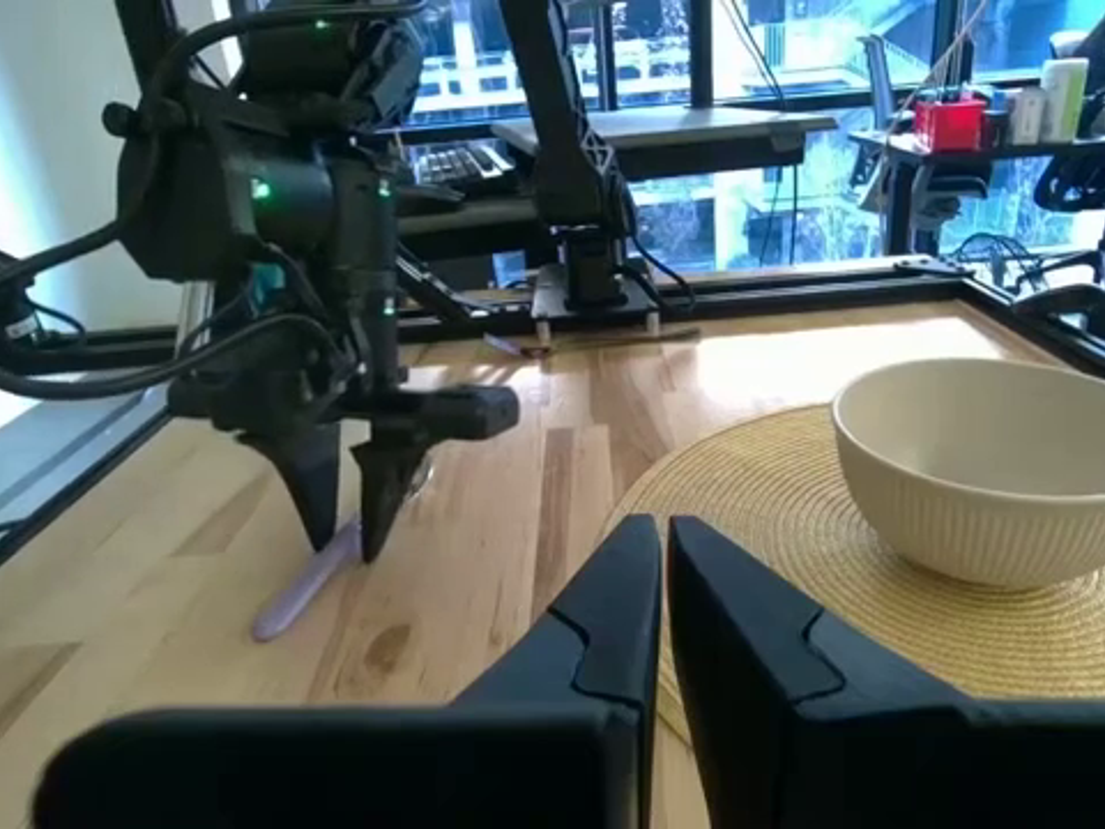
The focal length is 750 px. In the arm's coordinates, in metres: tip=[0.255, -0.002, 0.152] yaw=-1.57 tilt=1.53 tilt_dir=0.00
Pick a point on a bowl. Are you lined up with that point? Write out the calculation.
Bowl: at (1011, 461)
Where the gripper would land if lowered vertically: below the picture
Offset right in the picture ≈ 0.200 m
Offset up in the picture ≈ 0.263 m
Picture right, in the arm's axes = (cos(yaw), sin(yaw)) = (cos(-1.57), sin(-1.57)) = (0.001, -1.000)
Picture up, in the arm's axes = (-sin(yaw), cos(yaw)) = (1.000, 0.001)
Move = offset right × picture right + offset up × picture up = 0.200 × (0.001, -1.000) + 0.263 × (1.000, 0.001) = (0.263, -0.200) m
New position = tip + move = (0.255, -0.002) + (0.263, -0.200) = (0.518, -0.202) m
Distance to move = √(0.263² + (-0.200)²) = 0.330 m
Lined up (within 0.02 m)? 0.330 ≥ 0.02, so no
